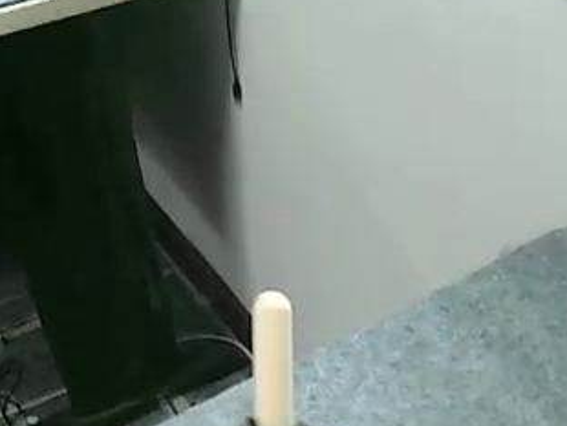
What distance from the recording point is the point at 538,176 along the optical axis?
672 millimetres

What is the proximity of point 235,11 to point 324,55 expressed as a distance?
193 millimetres

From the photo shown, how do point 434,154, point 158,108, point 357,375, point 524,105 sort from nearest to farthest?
point 357,375 → point 524,105 → point 434,154 → point 158,108

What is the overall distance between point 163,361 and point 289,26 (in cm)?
57.3

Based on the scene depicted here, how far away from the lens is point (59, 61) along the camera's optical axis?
93.4 centimetres

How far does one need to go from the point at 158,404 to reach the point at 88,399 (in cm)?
10.2

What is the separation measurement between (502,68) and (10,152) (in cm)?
58.9

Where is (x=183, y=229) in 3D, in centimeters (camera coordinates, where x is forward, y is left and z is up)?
(150.8, 17.9, -3.1)

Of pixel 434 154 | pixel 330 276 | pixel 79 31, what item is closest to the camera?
pixel 434 154

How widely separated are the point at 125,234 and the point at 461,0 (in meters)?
0.578

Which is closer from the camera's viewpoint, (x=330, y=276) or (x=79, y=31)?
(x=79, y=31)

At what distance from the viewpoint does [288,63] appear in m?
0.966

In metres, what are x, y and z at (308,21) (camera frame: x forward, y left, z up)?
(0.897, -0.027, 0.201)

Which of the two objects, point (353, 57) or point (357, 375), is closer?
point (357, 375)

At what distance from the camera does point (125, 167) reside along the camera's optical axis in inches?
41.54

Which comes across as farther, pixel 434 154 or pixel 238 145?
pixel 238 145

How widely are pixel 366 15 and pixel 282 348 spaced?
71.1 cm

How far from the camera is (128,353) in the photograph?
122.0 cm

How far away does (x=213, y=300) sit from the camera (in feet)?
4.861

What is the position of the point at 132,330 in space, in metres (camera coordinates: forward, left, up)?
(1.199, 0.217, -0.169)

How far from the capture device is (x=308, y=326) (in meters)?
1.175

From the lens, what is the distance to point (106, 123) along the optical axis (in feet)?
3.306

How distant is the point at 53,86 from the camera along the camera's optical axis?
0.944m
